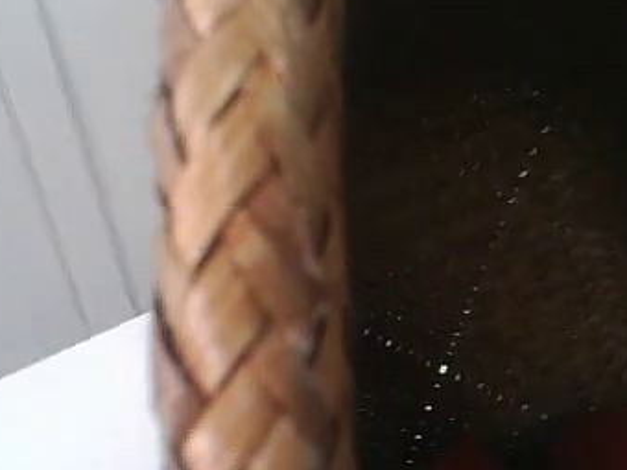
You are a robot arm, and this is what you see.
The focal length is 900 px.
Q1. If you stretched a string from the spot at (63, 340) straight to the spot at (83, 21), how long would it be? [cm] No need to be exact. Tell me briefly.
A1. The straight-line distance between the spot at (63, 340) and the spot at (83, 21) is 25cm.

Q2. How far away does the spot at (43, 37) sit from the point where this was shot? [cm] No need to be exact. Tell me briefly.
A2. From the lens, the spot at (43, 37) is about 61cm away.

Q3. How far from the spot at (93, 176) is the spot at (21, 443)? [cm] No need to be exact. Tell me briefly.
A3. Measured point to point, the spot at (21, 443) and the spot at (93, 176) are 20cm apart.

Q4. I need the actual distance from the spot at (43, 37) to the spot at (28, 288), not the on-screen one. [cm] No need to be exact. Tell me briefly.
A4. distance from the spot at (43, 37) to the spot at (28, 288) is roughly 19cm

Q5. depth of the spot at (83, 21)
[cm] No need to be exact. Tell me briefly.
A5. In this image, the depth of the spot at (83, 21) is roughly 62cm.

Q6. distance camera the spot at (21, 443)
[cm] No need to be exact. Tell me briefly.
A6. The estimated depth of the spot at (21, 443) from the camera is 61cm.

